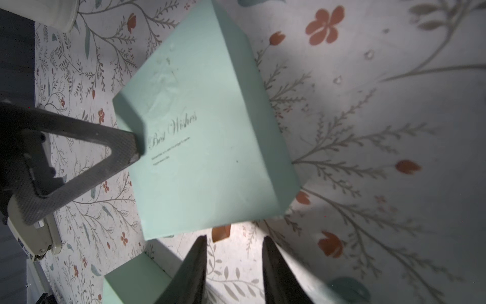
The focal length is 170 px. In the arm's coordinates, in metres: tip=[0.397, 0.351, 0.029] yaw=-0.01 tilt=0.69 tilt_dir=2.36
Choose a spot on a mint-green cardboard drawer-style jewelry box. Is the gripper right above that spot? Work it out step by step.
Mint-green cardboard drawer-style jewelry box: pixel (213, 173)
Going straight down, the gripper lands at: (249, 234)
Gap right in the image ≈ 0.001 m
Gap up in the image ≈ 0.040 m
Image right, in the arm's axes = (cos(yaw), sin(yaw)) = (cos(-0.01), sin(-0.01)) = (1.000, -0.010)
Image up, in the arm's axes = (-sin(yaw), cos(yaw)) = (0.010, 1.000)
Move = gap right × image right + gap up × image up = 0.001 × (1.000, -0.010) + 0.040 × (0.010, 1.000) = (0.001, 0.040) m
New position = tip + move = (0.397, 0.351) + (0.001, 0.040) = (0.398, 0.391) m
Distance to move = √(0.001² + 0.040²) = 0.040 m
Lined up (within 0.02 m)? 0.040 ≥ 0.02, so no
